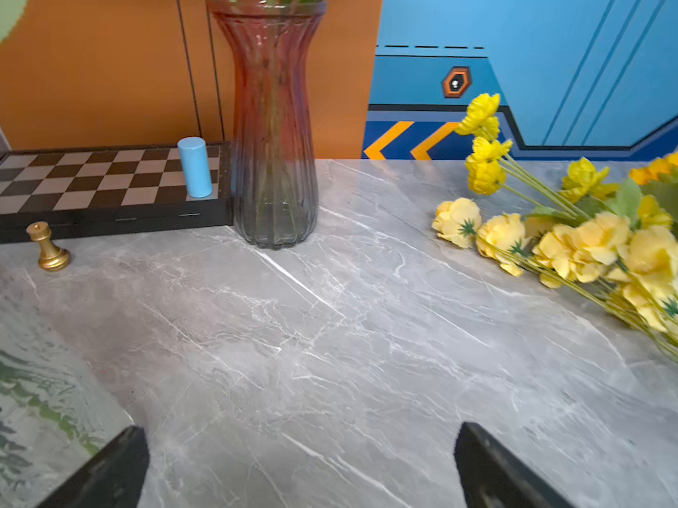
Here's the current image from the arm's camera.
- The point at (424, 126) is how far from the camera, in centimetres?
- It's roughly 56.7 cm from the lens.
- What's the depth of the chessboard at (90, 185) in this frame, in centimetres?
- The depth is 36.4 cm.
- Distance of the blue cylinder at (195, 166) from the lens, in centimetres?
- About 34.6 cm.
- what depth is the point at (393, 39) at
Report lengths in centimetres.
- Close to 48.3 cm.
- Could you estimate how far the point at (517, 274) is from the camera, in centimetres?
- Approximately 37.9 cm.
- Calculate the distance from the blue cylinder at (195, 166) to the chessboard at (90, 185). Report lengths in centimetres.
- 14.5 cm
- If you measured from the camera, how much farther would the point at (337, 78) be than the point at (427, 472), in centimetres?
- Close to 27.7 cm.
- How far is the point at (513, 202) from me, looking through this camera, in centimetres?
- Roughly 49.9 cm from the viewpoint.
